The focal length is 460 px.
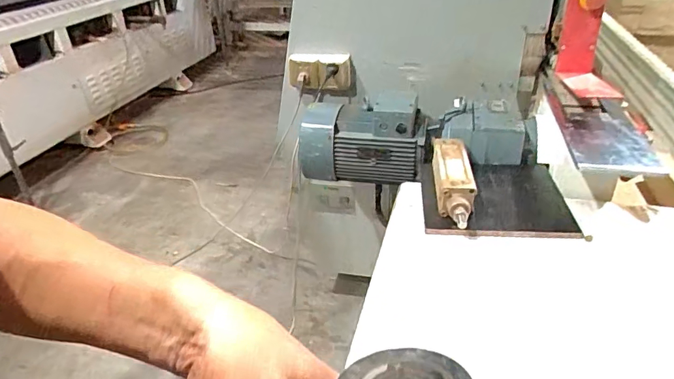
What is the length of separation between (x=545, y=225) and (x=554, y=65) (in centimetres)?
53.0

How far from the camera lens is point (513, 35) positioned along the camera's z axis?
3.762 feet

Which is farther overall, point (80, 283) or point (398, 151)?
point (398, 151)

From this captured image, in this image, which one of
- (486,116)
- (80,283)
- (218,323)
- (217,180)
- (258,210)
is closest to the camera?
(218,323)

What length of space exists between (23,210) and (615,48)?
1.355 m

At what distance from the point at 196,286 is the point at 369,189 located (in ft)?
4.059

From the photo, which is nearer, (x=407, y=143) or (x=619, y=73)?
(x=407, y=143)

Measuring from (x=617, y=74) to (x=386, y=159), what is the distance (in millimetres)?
690

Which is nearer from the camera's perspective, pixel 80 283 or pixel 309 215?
pixel 80 283

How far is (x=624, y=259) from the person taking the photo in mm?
820

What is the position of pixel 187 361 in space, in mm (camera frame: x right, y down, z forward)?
(-88, 101, 272)

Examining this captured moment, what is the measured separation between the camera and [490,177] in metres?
1.011

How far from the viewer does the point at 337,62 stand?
4.254 ft

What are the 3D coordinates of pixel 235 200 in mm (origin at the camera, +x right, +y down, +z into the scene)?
(-583, 62, 2668)

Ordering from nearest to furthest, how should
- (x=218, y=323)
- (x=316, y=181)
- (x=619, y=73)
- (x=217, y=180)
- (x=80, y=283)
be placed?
(x=218, y=323)
(x=80, y=283)
(x=619, y=73)
(x=316, y=181)
(x=217, y=180)

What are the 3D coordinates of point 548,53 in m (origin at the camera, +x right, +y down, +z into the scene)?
(0.543, -0.350, 1.194)

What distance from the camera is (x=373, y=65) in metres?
1.440

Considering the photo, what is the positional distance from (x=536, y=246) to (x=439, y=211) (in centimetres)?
18.2

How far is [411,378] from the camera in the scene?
0.236 m

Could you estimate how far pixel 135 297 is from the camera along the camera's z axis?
291 millimetres

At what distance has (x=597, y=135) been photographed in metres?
0.911

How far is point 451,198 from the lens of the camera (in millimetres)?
861

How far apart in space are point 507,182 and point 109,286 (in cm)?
85.2
